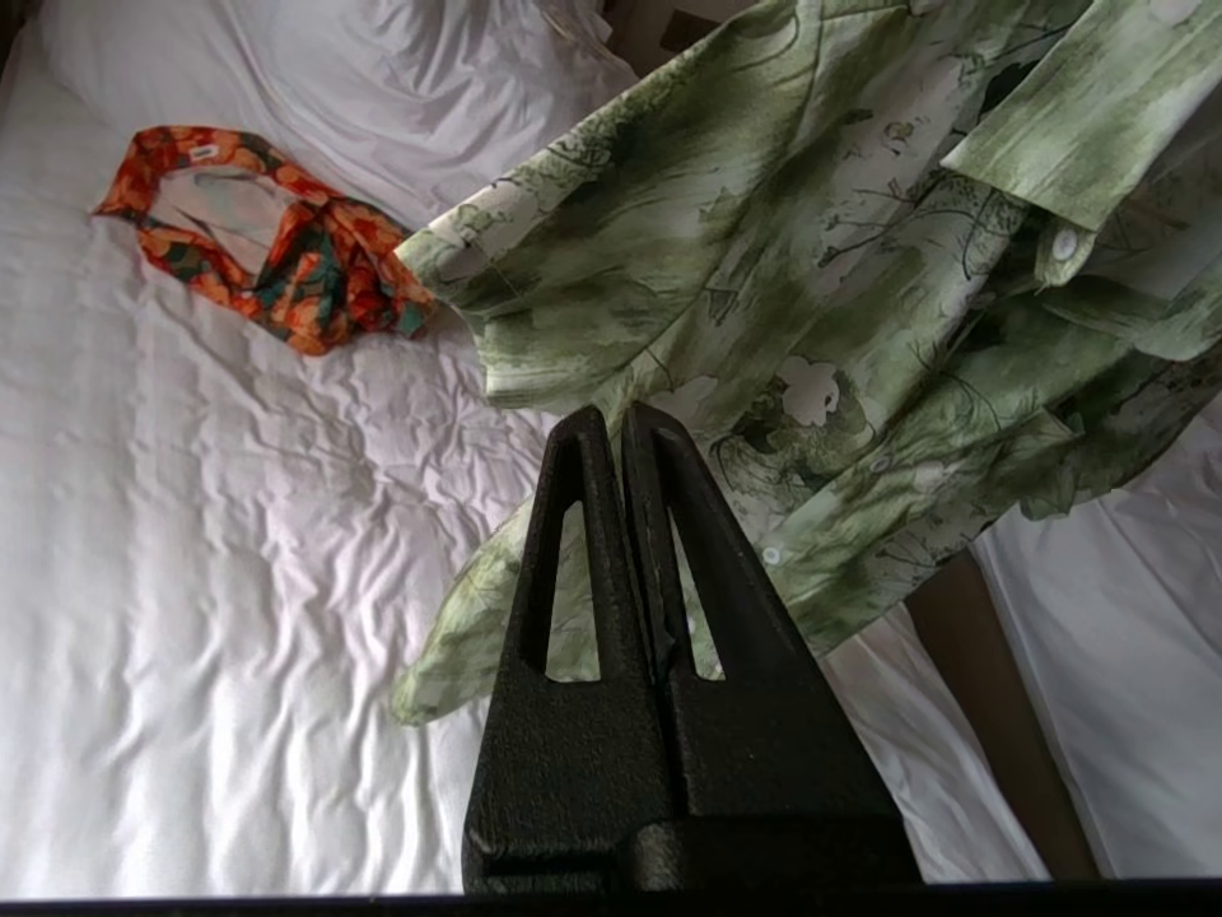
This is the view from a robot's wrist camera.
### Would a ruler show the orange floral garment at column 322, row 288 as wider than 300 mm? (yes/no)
no

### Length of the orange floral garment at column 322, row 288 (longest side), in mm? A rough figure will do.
450

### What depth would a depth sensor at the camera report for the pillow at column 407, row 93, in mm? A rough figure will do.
1057

